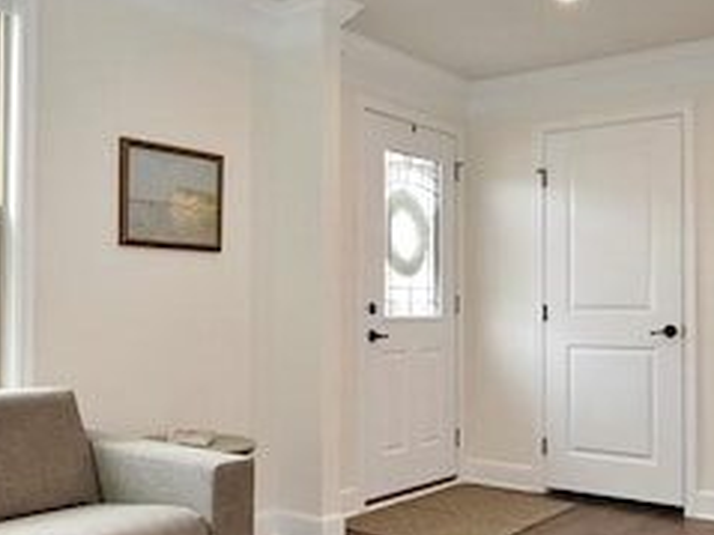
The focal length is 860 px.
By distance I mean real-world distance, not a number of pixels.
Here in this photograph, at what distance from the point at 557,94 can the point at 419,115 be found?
849 millimetres

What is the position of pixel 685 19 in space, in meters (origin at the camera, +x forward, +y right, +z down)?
(4.34, 1.63, -1.23)

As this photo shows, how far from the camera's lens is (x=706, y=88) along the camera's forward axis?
4747mm

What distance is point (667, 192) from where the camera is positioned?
4.82 m

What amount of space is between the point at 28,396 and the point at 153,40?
1.66 metres

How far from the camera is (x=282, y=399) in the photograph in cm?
411

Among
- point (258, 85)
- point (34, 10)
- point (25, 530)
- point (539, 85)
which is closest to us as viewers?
point (25, 530)

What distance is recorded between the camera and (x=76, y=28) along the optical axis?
3.38m

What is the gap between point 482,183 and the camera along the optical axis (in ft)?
18.0

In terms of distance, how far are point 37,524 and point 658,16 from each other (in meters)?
3.61

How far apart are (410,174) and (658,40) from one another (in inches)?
60.2

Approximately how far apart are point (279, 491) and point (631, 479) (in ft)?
6.73

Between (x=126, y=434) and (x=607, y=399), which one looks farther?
(x=607, y=399)

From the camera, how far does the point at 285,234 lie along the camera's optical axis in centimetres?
416

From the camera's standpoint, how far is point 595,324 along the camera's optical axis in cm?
501

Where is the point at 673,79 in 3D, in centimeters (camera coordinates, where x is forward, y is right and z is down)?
(485, 175, -104)

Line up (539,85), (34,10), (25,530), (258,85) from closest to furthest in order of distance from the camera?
1. (25,530)
2. (34,10)
3. (258,85)
4. (539,85)

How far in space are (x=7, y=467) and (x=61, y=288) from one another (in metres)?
0.85

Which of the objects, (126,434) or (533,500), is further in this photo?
(533,500)

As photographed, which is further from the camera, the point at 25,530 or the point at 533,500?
the point at 533,500

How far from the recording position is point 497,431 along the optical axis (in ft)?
17.5

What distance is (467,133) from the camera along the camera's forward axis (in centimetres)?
557

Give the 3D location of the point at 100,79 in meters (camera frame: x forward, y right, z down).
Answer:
(3.45, -1.03, -0.75)
